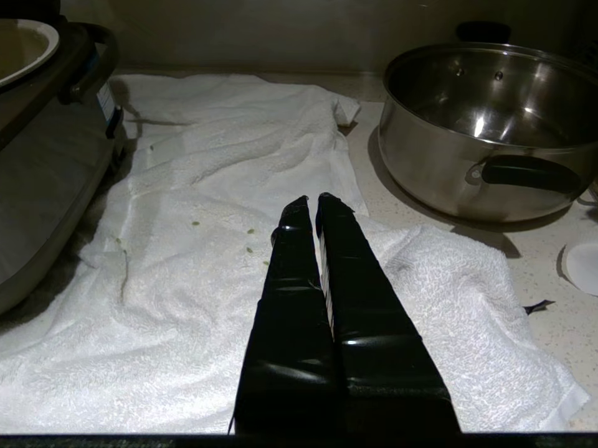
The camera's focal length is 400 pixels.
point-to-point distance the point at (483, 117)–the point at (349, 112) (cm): 17.4
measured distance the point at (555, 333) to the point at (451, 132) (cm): 19.4
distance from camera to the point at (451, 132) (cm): 36.9
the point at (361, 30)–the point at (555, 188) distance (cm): 39.7
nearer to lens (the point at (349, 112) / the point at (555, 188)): point at (555, 188)
